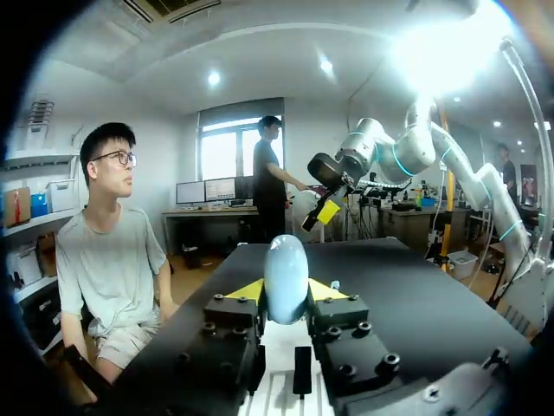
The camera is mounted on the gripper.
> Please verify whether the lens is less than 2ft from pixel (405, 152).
Yes
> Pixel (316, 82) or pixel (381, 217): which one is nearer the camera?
pixel (381, 217)
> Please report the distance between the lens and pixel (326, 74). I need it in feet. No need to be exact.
6
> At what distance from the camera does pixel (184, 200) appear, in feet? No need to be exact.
8
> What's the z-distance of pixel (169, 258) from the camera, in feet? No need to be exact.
8
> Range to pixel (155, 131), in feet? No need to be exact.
7
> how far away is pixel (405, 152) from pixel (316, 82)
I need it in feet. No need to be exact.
8
